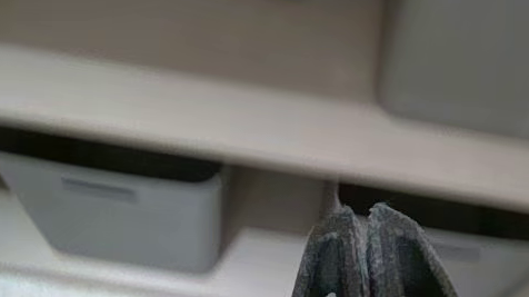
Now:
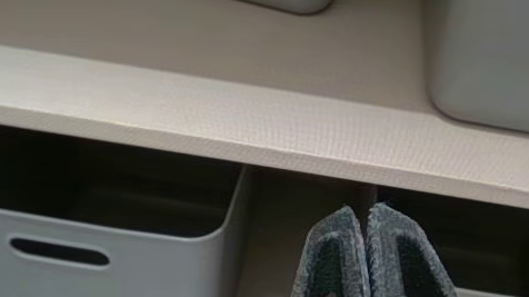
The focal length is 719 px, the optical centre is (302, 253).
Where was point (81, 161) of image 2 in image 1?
hidden
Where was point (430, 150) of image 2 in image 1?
[373, 146]
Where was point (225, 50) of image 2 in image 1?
[218, 45]
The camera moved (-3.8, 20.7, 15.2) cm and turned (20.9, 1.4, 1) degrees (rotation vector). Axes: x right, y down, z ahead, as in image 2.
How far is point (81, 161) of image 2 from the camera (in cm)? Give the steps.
Match in image 1: hidden, so can't triangulate
Depth by eye: about 85.5 cm
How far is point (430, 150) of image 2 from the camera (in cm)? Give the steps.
Match in image 1: (373, 146)
Lens distortion: small
Corrected for the turn = (373, 146) rotated by (-20.9, -1.4, -1) degrees = (356, 410)
Parallax in y = 410 - 150 = 260 px
Pixels from centre = 410 - 253 = 157 px
Depth = (focal length * move down - pixels from centre * move ahead) / parallax = (719 * 20.7 - 157 * 15.2) / 260 = (14883.3 - 2386.4) / 260 = 12496.9 / 260 = 48.1 cm
